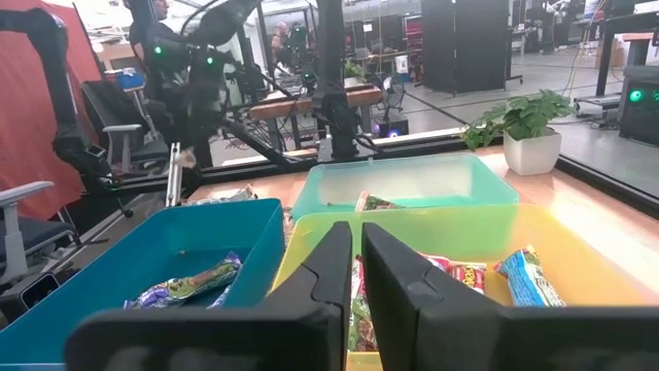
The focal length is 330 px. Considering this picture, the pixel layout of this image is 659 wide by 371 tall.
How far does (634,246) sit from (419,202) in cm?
25.7

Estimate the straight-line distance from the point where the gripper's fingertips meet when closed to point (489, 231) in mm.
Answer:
292

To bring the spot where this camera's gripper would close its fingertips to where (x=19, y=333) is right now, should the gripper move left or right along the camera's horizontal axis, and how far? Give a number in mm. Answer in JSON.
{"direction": "left", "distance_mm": 267}

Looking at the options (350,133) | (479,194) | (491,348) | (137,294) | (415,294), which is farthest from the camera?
(350,133)

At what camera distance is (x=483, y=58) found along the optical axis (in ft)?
13.313

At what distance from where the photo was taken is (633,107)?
257.5cm

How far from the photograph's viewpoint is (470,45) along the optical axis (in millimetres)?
4030

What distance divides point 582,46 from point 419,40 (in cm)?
181.6

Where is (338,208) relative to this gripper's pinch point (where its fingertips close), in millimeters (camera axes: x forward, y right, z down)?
(436, 3, 18)

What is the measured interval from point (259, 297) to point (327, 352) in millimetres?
310

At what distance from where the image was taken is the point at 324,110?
2.309ft

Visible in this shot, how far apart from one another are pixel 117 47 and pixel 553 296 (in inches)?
155.33

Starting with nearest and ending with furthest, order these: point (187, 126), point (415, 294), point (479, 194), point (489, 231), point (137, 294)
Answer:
point (415, 294) → point (489, 231) → point (137, 294) → point (479, 194) → point (187, 126)

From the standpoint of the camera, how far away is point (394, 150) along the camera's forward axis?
745 mm

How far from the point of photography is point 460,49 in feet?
13.298

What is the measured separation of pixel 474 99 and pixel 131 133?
3.459 m

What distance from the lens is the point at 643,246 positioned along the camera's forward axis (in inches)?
14.03

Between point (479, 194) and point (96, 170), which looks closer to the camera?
point (479, 194)

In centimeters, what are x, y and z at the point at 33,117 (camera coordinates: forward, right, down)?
(203.6, -182.5, -42.0)

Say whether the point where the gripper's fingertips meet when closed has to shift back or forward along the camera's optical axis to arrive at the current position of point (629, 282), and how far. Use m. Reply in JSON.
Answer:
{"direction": "forward", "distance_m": 0.118}

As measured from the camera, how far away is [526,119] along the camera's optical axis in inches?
20.39

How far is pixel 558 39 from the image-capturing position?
389.5cm

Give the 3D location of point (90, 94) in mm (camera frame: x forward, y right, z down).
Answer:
(2204, -1597, -612)

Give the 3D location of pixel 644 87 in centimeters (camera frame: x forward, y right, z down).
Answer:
(249.6, 237.0, -74.7)

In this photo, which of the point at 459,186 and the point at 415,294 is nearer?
the point at 415,294

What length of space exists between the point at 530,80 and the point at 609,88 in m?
0.752

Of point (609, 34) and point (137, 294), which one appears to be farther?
point (609, 34)
